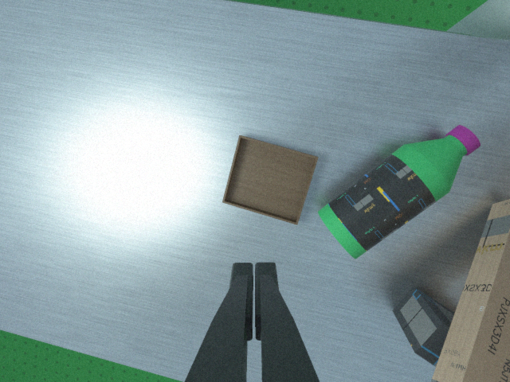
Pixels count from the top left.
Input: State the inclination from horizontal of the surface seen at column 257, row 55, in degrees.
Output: 0°
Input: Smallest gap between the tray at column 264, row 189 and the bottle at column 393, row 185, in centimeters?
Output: 2.0 centimetres
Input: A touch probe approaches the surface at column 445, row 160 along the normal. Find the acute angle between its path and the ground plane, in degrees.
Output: 58°
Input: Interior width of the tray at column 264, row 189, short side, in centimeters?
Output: 8.1 centimetres
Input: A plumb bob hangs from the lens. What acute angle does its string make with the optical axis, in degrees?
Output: 12°
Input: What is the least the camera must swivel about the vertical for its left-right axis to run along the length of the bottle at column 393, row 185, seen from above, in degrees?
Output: 41°
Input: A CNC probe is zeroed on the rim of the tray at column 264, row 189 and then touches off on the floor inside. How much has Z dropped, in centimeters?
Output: 1.1 centimetres
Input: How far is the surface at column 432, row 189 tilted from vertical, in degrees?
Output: 70°
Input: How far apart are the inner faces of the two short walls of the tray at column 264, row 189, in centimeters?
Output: 9.2 centimetres
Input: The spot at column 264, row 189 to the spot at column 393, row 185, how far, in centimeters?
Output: 15.0 centimetres
